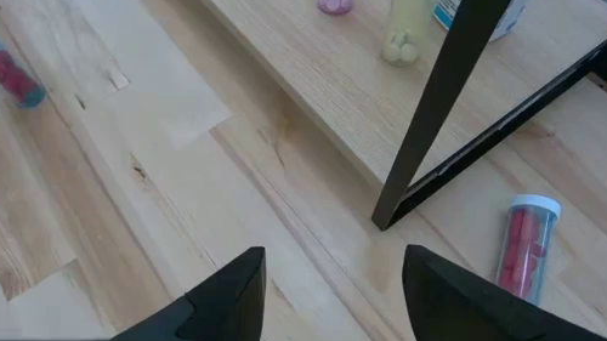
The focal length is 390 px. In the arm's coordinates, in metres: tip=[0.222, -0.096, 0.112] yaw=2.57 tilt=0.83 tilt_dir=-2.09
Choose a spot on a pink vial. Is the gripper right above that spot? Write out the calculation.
Pink vial: at (340, 4)
Where the gripper would land: (330, 329)
Error right in the picture ≈ 0.012 m
Error up in the picture ≈ 0.183 m
Picture right, in the arm's axes = (cos(yaw), sin(yaw)) = (cos(2.57), sin(2.57)) = (-0.841, 0.541)
Picture up, in the arm's axes = (-sin(yaw), cos(yaw)) = (-0.541, -0.841)
Move = error right × picture right + error up × picture up = 0.012 × (-0.841, 0.541) + 0.183 × (-0.541, -0.841) = (-0.109, -0.147) m
New position = tip + move = (0.222, -0.096) + (-0.109, -0.147) = (0.113, -0.243) m
Length of the move = √((-0.109)² + (-0.147)²) = 0.183 m
Lined up (within 0.02 m)? 0.183 ≥ 0.02, so no
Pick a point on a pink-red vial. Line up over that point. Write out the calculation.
Pink-red vial: at (534, 210)
Where the gripper would land: (330, 329)
Error right in the picture ≈ 0.116 m
Error up in the picture ≈ 0.060 m
Picture right, in the arm's axes = (cos(yaw), sin(yaw)) = (cos(2.57), sin(2.57)) = (-0.841, 0.541)
Picture up, in the arm's axes = (-sin(yaw), cos(yaw)) = (-0.541, -0.841)
Move = error right × picture right + error up × picture up = 0.116 × (-0.841, 0.541) + 0.060 × (-0.541, -0.841) = (-0.130, 0.012) m
New position = tip + move = (0.222, -0.096) + (-0.130, 0.012) = (0.092, -0.084) m
Length of the move = √((-0.130)² + 0.012²) = 0.131 m
Lined up before moving (within 0.02 m)? 0.131 ≥ 0.02, so no
